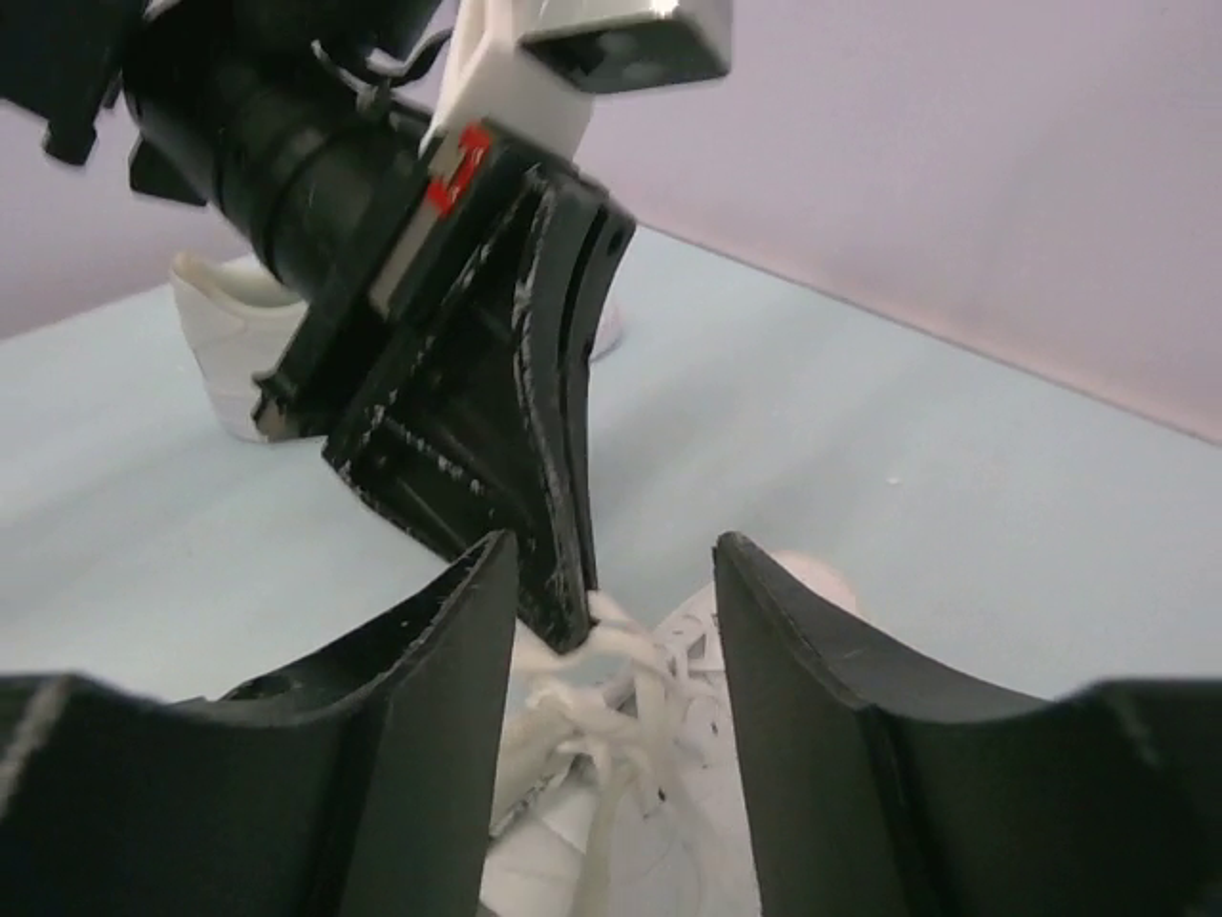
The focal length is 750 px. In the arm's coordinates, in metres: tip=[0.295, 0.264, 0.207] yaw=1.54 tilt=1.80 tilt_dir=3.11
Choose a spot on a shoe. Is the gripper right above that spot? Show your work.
Shoe: at (631, 822)
Where the gripper would land: (620, 766)
Offset right in the image: about 0.003 m
Offset up in the image: about -0.011 m
Image right, in the arm's axes = (cos(yaw), sin(yaw)) = (cos(1.54), sin(1.54)) = (0.031, 1.000)
Image up, in the arm's axes = (-sin(yaw), cos(yaw)) = (-1.000, 0.031)
Move = offset right * image right + offset up * image up = 0.003 * (0.031, 1.000) + (-0.011) * (-1.000, 0.031) = (0.011, 0.003) m
Target = tip + move = (0.295, 0.264) + (0.011, 0.003) = (0.306, 0.267) m
Distance to move = sqrt(0.011^2 + 0.003^2) = 0.011 m
Lined up (within 0.02 m)? 0.011 < 0.02, so yes
